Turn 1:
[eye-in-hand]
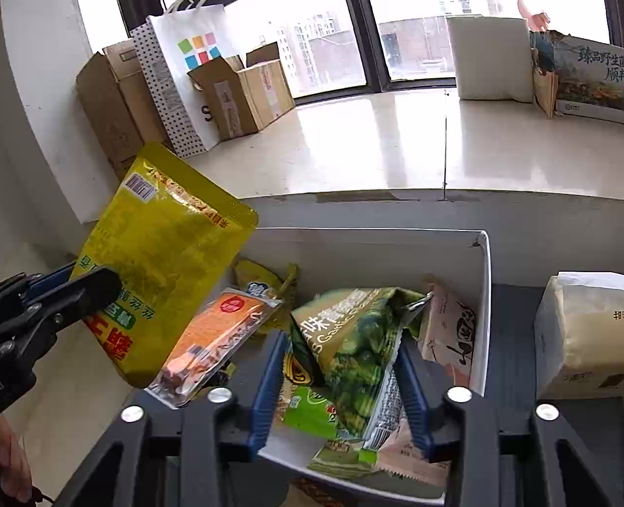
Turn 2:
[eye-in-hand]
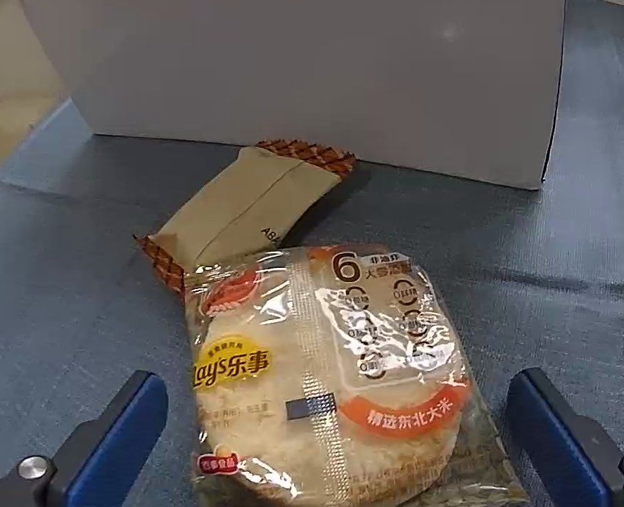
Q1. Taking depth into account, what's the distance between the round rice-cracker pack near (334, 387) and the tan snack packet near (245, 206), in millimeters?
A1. approximately 81 mm

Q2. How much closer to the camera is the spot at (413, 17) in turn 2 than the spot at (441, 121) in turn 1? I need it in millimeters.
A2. 300 mm

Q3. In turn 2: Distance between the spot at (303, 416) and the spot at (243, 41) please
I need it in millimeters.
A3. approximately 138 mm

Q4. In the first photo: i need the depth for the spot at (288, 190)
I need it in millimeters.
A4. approximately 359 mm

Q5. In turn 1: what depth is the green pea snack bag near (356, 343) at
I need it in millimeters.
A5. approximately 102 mm

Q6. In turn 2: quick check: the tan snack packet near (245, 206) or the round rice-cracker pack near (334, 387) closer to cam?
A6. the round rice-cracker pack

